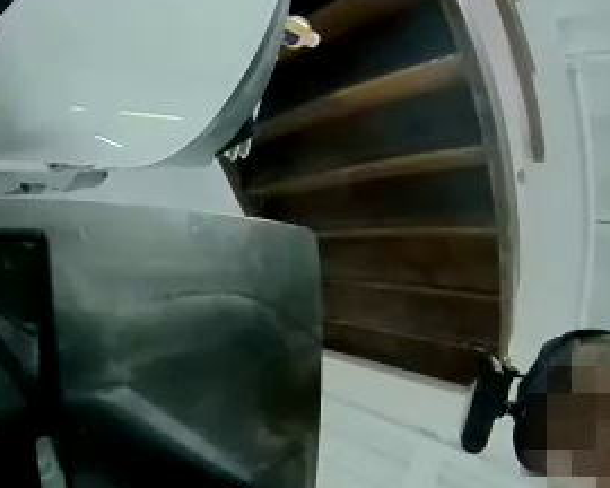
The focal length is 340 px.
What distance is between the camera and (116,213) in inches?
2.91

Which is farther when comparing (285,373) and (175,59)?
(175,59)

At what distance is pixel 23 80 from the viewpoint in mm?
230

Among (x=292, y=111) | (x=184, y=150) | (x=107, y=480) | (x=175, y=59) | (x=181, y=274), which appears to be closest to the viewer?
(x=107, y=480)

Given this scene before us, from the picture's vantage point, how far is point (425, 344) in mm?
1792

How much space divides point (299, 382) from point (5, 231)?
0.311 feet

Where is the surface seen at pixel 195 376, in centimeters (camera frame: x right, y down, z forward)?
(-2.7, 3.4, 8.2)

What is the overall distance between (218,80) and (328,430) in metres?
2.32

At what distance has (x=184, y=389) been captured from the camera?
7.8 cm

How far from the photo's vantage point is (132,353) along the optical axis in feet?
0.23

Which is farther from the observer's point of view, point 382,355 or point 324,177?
point 382,355

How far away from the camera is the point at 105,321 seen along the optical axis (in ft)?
0.22

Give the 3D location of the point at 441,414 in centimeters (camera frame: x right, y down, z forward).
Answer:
(67.3, 72.8, 150.7)

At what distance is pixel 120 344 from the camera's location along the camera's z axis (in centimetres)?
6.8

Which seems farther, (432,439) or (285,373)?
(432,439)

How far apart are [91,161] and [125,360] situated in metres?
0.44

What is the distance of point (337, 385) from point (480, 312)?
2.788 ft

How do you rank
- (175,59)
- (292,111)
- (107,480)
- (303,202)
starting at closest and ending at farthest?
1. (107,480)
2. (175,59)
3. (292,111)
4. (303,202)

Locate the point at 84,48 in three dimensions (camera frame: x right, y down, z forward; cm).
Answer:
(-17.2, -18.6, 25.6)

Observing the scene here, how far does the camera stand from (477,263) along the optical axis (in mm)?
1394

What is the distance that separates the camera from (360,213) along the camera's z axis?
1.59 m

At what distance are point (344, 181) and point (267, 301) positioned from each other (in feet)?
5.09

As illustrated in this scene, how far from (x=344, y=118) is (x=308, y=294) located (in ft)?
4.84
